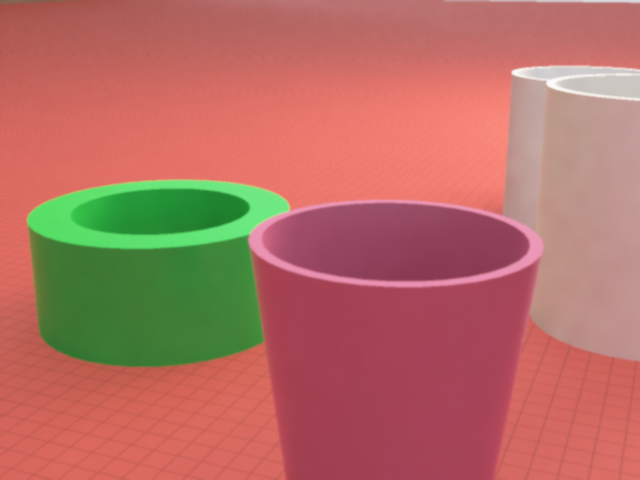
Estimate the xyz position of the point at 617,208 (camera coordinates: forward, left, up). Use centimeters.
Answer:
(32.4, -11.2, 1.2)

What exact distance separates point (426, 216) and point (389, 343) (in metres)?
0.064

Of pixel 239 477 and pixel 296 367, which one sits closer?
pixel 296 367

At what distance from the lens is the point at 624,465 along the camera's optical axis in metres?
0.265

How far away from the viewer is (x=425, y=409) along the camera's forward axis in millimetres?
185

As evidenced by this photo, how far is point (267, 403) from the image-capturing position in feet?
0.996

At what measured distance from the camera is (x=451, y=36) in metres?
2.051

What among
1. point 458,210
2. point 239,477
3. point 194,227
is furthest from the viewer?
point 194,227

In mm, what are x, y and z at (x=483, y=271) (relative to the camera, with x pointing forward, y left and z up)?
(225, -43, -8)

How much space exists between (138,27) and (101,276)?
7.249 ft

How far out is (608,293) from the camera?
0.334 m

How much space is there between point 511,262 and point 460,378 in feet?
0.137

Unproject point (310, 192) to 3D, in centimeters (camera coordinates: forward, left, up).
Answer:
(59.5, 0.7, 3.3)

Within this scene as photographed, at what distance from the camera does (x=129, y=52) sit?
64.84 inches

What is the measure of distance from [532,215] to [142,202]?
229mm

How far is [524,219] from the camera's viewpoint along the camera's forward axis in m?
0.507

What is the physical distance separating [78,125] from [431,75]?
1.948 ft

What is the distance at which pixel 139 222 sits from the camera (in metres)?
0.407

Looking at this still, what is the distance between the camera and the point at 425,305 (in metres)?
0.174

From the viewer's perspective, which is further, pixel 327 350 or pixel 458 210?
pixel 458 210

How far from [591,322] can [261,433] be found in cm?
14.3

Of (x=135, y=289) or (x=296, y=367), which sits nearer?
(x=296, y=367)

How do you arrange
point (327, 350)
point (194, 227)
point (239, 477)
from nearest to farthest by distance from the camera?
1. point (327, 350)
2. point (239, 477)
3. point (194, 227)
